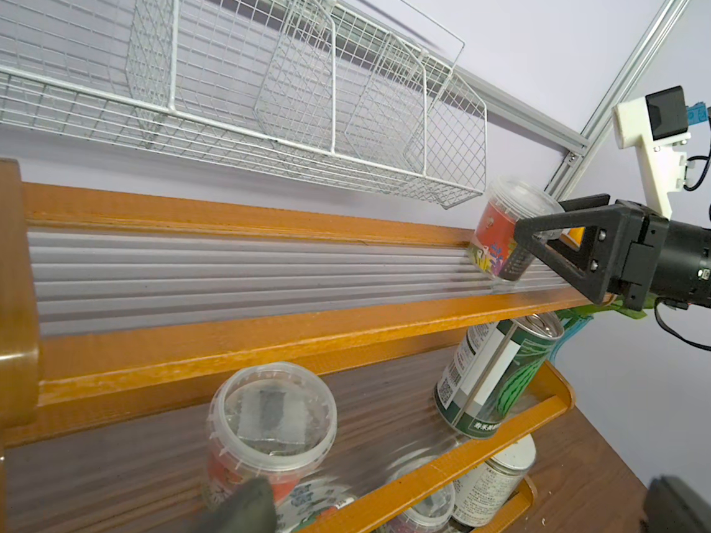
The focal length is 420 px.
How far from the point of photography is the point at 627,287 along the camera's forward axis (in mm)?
262

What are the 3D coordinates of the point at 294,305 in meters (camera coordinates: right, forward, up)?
(-0.027, 0.220, -0.018)

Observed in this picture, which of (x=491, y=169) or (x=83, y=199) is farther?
(x=491, y=169)

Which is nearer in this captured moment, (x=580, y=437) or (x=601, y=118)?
(x=580, y=437)

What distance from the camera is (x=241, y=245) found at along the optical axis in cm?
24.3

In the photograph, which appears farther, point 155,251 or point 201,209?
point 201,209

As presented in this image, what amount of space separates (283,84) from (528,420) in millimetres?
446

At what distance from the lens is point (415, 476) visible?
32.4cm

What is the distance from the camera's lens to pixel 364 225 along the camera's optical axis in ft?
1.00

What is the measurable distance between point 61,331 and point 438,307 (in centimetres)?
17.4

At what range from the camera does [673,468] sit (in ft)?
2.15

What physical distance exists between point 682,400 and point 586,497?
10.42 inches

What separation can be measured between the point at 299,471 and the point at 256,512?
149 mm

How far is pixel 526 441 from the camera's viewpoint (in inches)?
17.62

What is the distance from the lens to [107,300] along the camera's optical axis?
7.24 inches

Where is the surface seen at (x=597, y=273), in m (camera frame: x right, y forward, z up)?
(0.164, 0.255, -0.004)

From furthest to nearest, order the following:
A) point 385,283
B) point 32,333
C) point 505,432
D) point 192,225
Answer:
point 505,432 → point 385,283 → point 192,225 → point 32,333

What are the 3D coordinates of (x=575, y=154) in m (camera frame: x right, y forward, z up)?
(0.455, 0.788, 0.218)

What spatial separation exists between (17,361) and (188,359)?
4.3 centimetres

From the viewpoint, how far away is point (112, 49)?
16.95 inches

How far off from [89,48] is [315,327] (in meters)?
0.36

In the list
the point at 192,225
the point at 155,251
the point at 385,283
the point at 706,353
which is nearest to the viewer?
the point at 155,251
